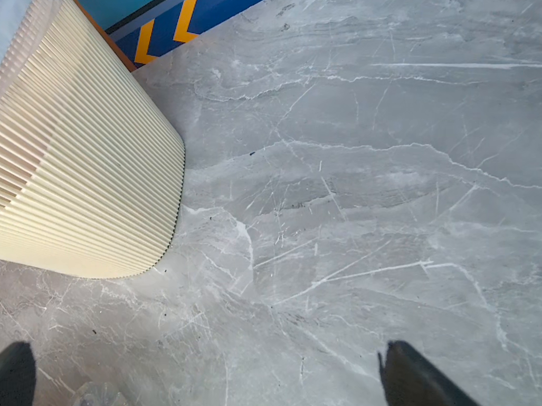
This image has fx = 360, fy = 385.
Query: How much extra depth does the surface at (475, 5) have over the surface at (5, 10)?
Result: 19.4 cm more distance.
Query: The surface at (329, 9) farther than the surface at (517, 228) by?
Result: 15.1 cm more distance.
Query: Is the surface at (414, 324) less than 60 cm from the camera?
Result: Yes
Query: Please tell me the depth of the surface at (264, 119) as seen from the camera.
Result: About 43.8 cm from the camera.
